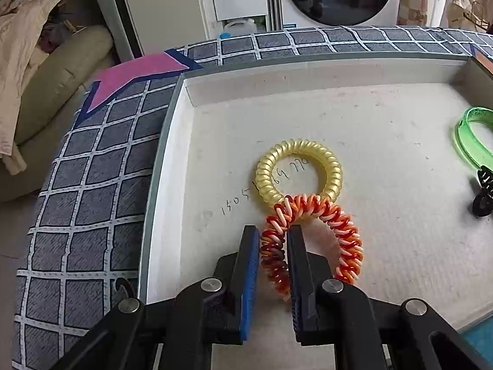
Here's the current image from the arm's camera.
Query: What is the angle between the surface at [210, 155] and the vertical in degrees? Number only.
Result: 88
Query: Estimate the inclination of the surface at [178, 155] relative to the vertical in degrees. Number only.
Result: 6
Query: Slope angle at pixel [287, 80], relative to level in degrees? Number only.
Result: 79
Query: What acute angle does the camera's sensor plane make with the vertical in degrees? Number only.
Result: 54
